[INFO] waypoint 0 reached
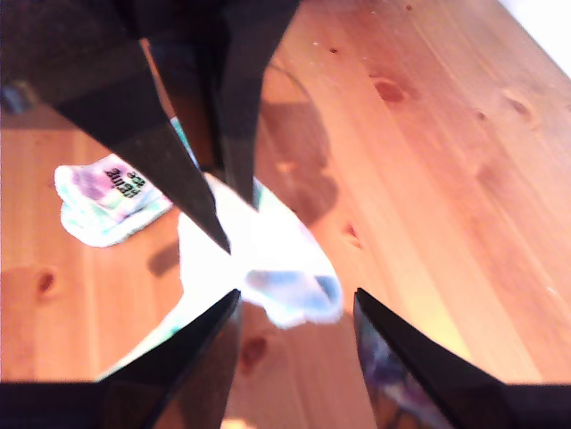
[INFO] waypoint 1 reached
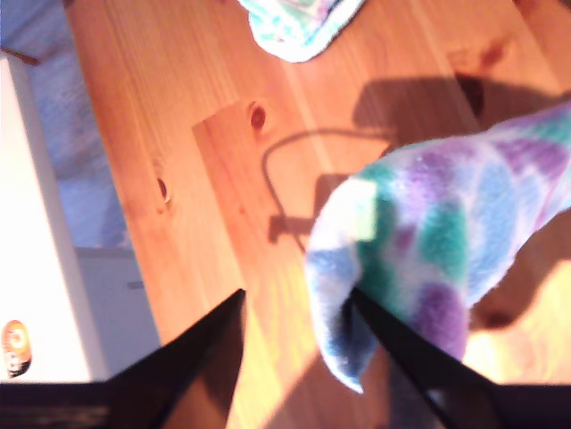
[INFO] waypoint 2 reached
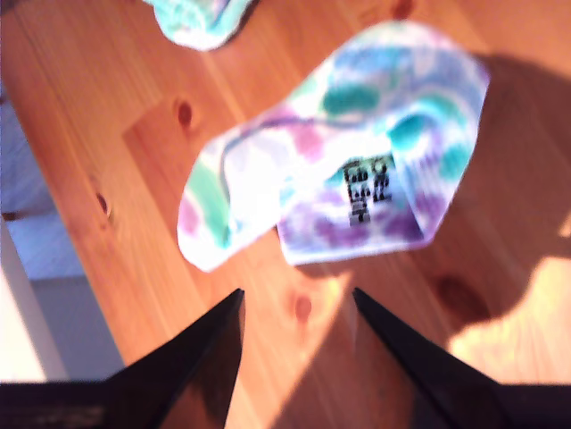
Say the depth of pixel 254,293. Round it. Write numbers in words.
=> twenty-eight centimetres
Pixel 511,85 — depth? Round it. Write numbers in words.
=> twenty-two centimetres
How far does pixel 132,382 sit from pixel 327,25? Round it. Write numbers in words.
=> twenty-four centimetres
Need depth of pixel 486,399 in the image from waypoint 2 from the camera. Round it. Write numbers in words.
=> six centimetres
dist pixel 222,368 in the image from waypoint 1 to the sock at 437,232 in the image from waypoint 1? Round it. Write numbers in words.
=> seven centimetres
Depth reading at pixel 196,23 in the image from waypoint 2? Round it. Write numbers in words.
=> twenty-five centimetres
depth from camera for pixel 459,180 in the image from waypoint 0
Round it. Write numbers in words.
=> forty-one centimetres
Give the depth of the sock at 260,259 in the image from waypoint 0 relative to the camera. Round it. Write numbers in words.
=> twelve centimetres
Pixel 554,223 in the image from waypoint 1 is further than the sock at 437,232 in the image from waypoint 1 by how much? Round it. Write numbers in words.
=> eleven centimetres
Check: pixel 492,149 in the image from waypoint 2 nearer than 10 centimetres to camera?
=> no
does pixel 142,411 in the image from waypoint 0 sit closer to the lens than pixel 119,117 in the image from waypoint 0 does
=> yes
